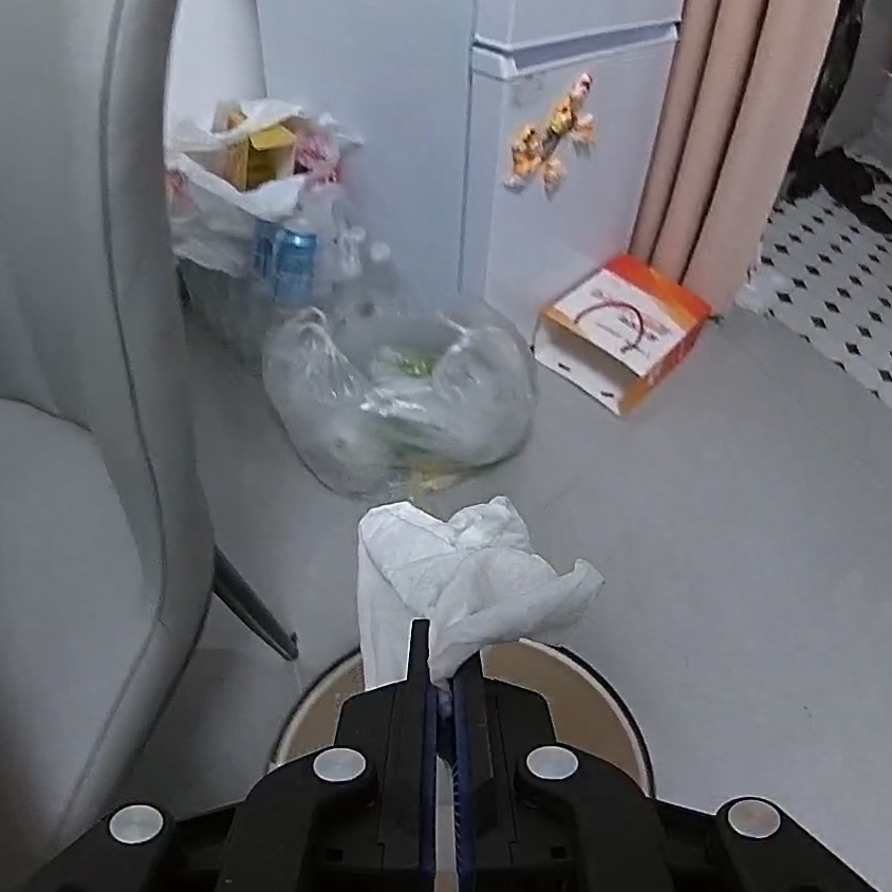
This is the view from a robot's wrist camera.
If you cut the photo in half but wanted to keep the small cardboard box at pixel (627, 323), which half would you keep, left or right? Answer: Right
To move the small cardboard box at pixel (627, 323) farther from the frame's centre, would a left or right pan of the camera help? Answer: Left
